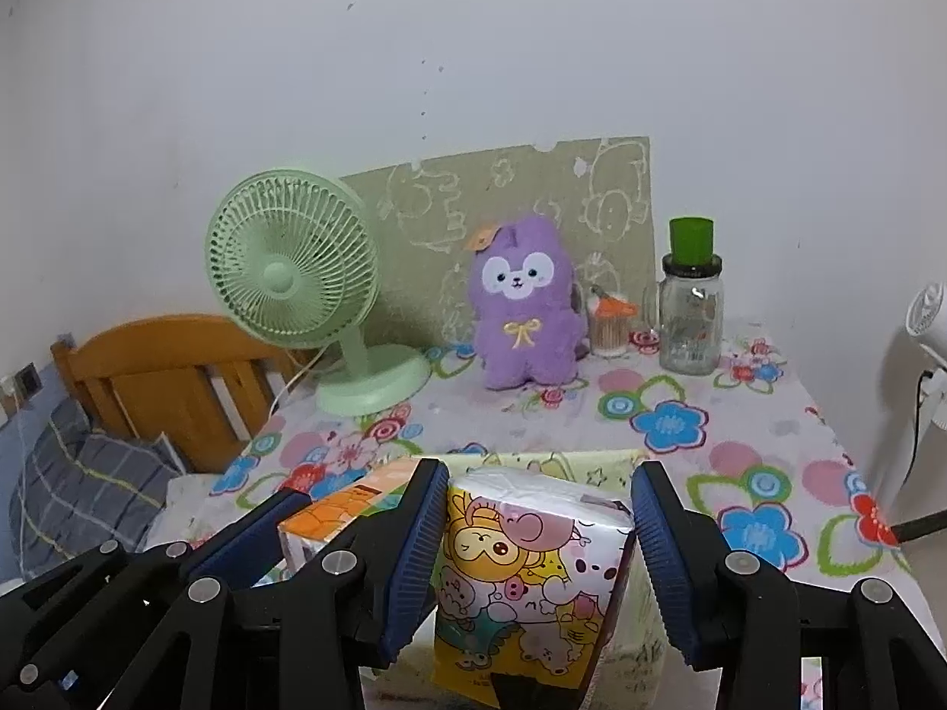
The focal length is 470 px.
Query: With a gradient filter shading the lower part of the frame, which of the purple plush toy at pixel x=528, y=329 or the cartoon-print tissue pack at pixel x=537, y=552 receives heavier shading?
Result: The cartoon-print tissue pack
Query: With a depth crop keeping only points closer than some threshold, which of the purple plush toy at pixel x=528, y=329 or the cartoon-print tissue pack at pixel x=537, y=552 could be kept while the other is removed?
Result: The cartoon-print tissue pack
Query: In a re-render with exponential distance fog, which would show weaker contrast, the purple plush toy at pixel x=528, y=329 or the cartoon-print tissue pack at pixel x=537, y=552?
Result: The purple plush toy
